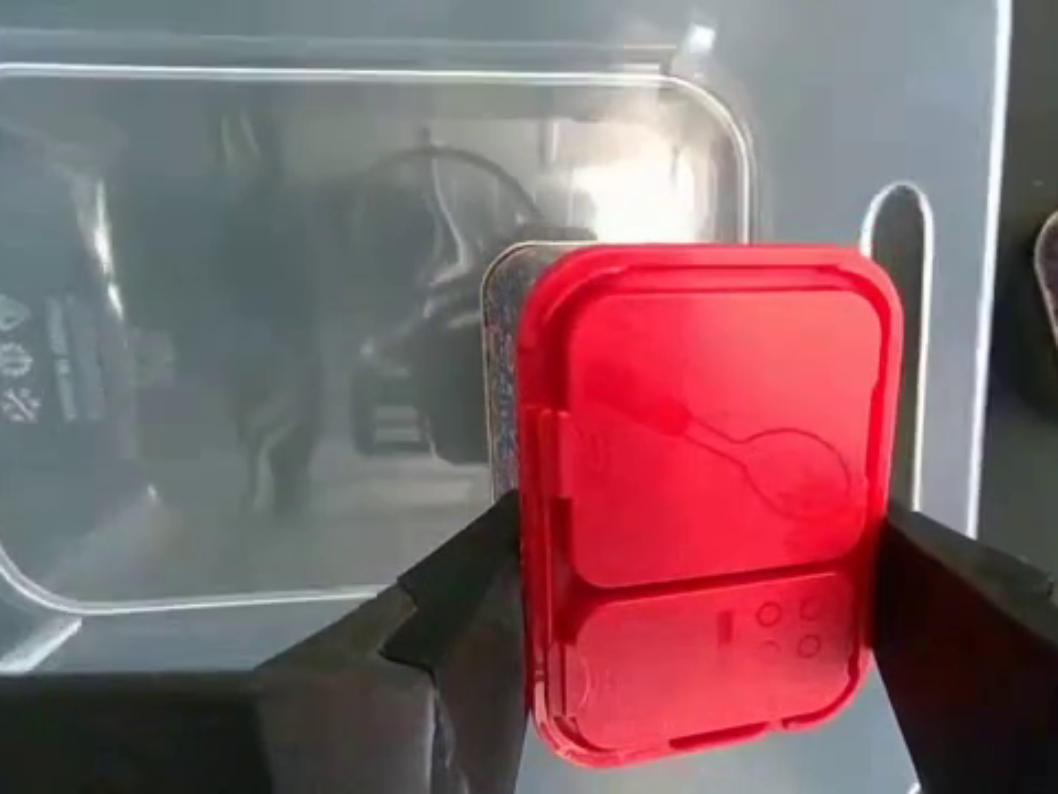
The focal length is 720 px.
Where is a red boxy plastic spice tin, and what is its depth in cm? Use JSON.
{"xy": [708, 353], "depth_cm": 8.2}
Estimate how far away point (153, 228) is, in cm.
15.0
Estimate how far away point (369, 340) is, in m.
0.16
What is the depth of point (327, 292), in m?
0.16
